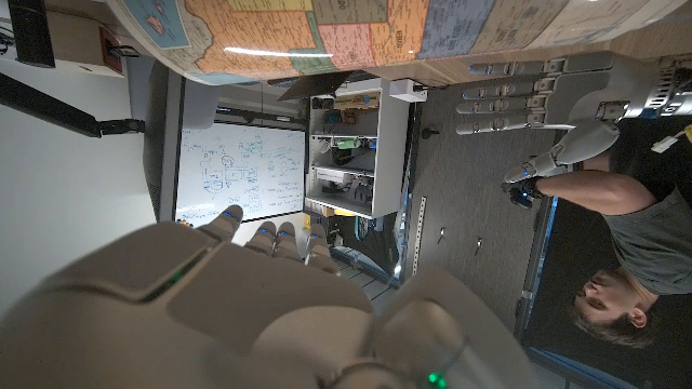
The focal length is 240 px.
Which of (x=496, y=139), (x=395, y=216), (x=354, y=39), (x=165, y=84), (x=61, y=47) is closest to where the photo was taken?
(x=354, y=39)

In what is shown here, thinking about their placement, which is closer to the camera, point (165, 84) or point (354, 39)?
point (354, 39)

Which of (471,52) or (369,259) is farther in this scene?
(369,259)

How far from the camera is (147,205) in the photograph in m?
1.824

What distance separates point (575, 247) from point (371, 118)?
172.9 cm

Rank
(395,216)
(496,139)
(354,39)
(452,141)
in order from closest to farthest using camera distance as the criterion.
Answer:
1. (354,39)
2. (496,139)
3. (452,141)
4. (395,216)

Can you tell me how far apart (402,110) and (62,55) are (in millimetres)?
1917

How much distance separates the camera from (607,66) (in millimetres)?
293

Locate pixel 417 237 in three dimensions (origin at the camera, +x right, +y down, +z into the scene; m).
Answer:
(0.717, 0.319, 2.239)

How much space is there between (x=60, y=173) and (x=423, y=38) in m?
2.228

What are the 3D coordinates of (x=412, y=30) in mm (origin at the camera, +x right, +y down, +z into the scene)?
(59, -130, 199)

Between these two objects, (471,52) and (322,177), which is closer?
(471,52)

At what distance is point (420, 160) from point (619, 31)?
202.0 centimetres

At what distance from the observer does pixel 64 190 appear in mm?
1515

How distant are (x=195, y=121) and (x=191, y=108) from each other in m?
0.085

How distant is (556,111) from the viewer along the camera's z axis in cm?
32.8

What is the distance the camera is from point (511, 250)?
174.3 centimetres

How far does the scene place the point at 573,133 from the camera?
0.314 meters

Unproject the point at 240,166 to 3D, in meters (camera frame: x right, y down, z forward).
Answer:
(-0.839, -0.257, 1.995)

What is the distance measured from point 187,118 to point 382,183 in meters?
1.451

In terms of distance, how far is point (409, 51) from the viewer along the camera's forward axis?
0.225 meters

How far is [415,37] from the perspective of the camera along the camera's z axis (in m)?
0.206

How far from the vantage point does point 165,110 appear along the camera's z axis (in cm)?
43.5
